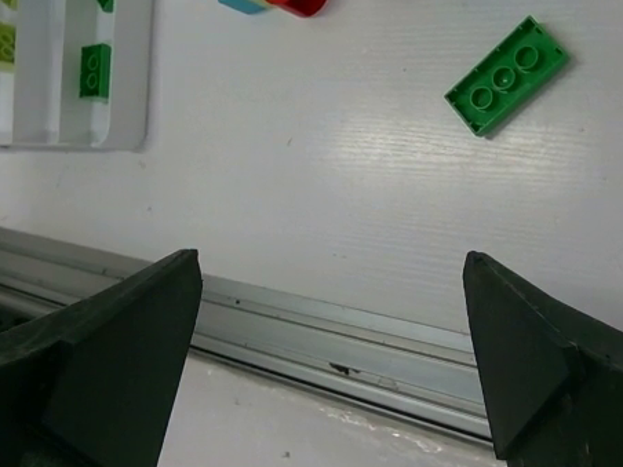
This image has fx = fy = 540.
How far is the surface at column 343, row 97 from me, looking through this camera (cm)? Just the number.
35.9

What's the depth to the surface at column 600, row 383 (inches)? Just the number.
2.6

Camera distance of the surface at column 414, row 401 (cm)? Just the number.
35.1

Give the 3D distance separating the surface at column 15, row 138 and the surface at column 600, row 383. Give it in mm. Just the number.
594

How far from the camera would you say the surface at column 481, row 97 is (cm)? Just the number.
29.8

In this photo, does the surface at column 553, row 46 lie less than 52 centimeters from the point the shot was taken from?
yep

